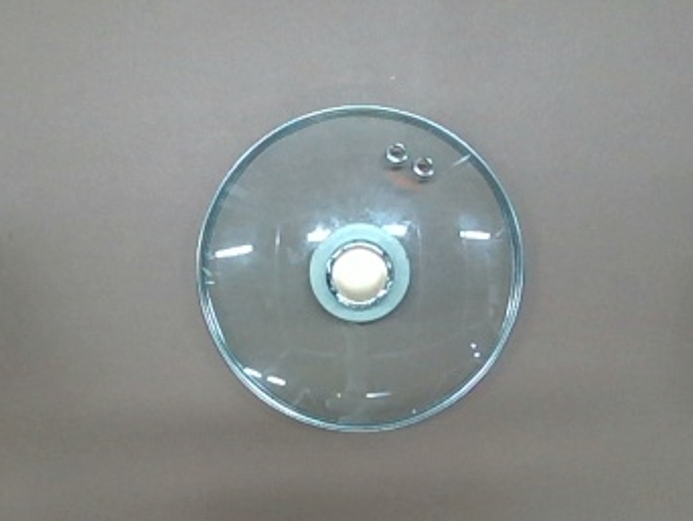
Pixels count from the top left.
The estimated depth of the surface at (163, 351) from the camera is 58cm.
The distance from the camera to the surface at (456, 187) is 58cm.
The surface at (406, 357) is at a depth of 59cm.
The depth of the surface at (232, 495) is 59cm.
The distance from the camera to the surface at (483, 386) is 59cm.
The range from the camera to the surface at (361, 232) is 56cm.
The distance between the lens and the surface at (422, 402) is 59cm.
